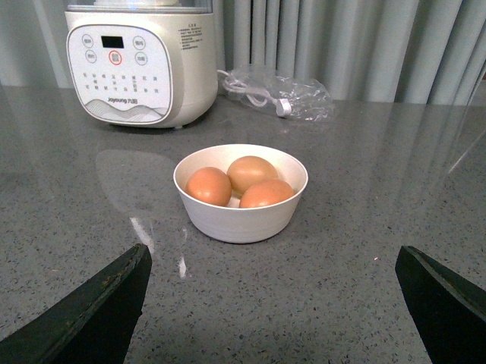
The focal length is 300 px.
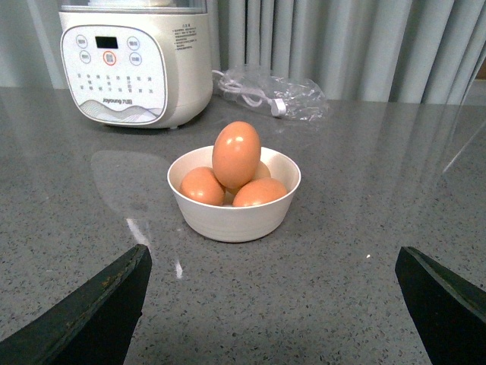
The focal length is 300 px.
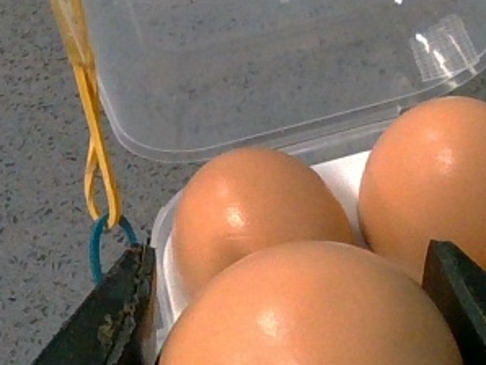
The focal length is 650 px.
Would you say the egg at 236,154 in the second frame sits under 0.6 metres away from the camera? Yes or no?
yes

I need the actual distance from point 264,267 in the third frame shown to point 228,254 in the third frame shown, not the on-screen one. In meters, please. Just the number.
0.053

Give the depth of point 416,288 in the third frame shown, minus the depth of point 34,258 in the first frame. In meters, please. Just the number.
-0.156

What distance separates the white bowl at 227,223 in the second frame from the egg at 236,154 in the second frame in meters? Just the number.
0.059

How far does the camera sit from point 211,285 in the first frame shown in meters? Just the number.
0.220

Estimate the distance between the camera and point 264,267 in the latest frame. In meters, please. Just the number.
0.082

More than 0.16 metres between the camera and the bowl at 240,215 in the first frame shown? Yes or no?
yes

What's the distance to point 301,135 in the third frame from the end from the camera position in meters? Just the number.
0.483

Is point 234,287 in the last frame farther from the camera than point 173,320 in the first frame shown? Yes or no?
no

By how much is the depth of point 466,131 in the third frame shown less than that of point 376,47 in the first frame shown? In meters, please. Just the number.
0.491

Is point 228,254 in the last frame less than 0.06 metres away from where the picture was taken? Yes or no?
no

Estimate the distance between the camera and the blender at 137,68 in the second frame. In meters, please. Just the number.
0.405

